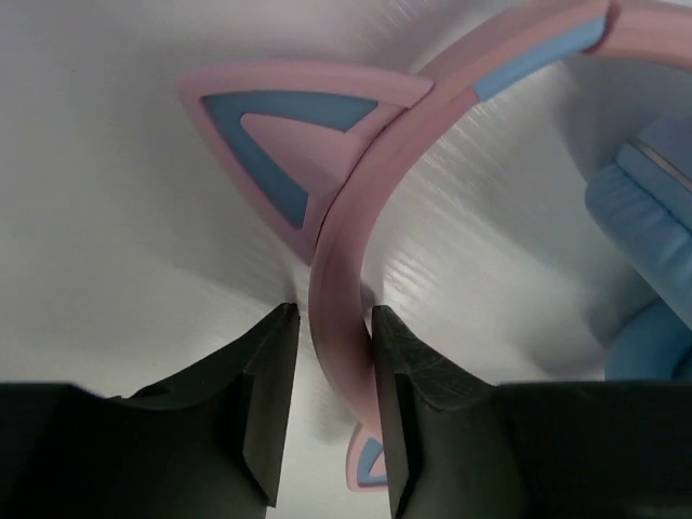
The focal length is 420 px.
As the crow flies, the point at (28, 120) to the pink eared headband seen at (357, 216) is 9.2 cm.
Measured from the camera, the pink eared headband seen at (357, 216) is 10.7 cm away.
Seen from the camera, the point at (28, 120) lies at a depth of 11.2 cm.
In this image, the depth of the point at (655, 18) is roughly 7.7 cm.
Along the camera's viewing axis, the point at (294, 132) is 9.5 cm out.
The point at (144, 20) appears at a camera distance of 10.0 cm.
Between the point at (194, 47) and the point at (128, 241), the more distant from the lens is the point at (128, 241).
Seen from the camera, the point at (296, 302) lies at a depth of 15.4 cm.
